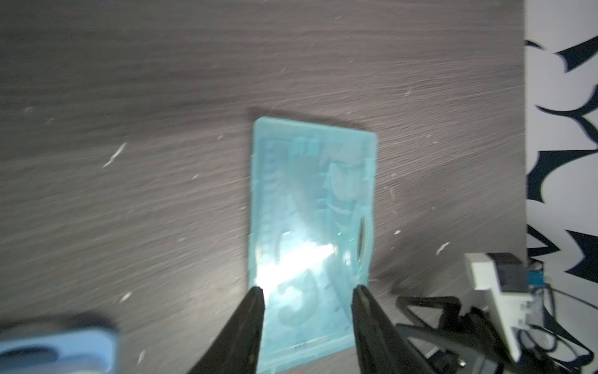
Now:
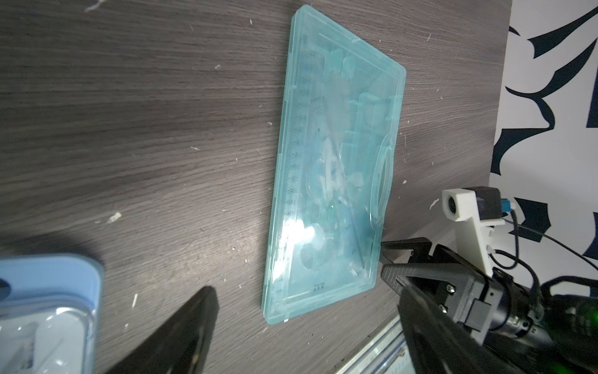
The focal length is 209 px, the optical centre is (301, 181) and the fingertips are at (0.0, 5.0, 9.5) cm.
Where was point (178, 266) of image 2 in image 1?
[174, 328]
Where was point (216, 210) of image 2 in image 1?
[201, 282]
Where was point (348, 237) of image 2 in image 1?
[330, 296]
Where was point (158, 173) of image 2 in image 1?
[155, 261]
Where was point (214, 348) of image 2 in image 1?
out of view
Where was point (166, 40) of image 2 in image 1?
[157, 168]
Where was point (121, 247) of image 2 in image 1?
[131, 317]
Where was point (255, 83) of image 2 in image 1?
[227, 180]
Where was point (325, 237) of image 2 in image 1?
[304, 298]
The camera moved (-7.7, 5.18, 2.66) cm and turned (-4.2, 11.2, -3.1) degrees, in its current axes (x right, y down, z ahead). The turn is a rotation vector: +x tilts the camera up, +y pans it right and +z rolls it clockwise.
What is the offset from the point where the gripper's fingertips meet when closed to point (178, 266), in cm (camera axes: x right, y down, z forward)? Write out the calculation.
Same point in image 1: (174, 328)
Lens distortion: small
With the camera's turn undone = (174, 328) rotated by (4.2, -11.2, 3.1) degrees = (110, 318)
Parallax in x = 110 - 178 = -68 px
Pixels from centre = 110 - 301 = -191 px
Depth = (focal length * move right - pixels from centre * move ahead) / parallax = (209 * (-7.7) - (-191) * 2.66) / (-68) = (-1609.3 - (-508.06)) / (-68) = -1101.24 / (-68) = 16.2 cm
Right of the camera ≈ -9.5 cm
Down from the camera ≈ 6.1 cm
Offset = (right, down, depth) - fingertips = (-9.5, 6.1, 16.2) - (0.0, 5.0, 9.5) = (-9.5, 1.1, 6.7) cm
Between the fingers? no
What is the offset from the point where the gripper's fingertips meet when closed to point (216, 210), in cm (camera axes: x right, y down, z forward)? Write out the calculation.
Same point in image 1: (201, 282)
Lens distortion: small
With the camera's turn undone = (201, 282) rotated by (4.2, -11.2, 3.1) degrees = (144, 268)
Parallax in x = 144 - 216 = -72 px
Pixels from centre = 144 - 301 = -157 px
Depth = (focal length * move right - pixels from centre * move ahead) / parallax = (209 * (-7.7) - (-157) * 2.66) / (-72) = (-1609.3 - (-417.62)) / (-72) = -1191.68 / (-72) = 16.6 cm
Right of the camera ≈ -6.7 cm
Down from the camera ≈ 2.1 cm
Offset = (right, down, depth) - fingertips = (-6.7, 2.1, 16.6) - (0.0, 5.0, 9.5) = (-6.7, -2.9, 7.1) cm
Between the fingers? no
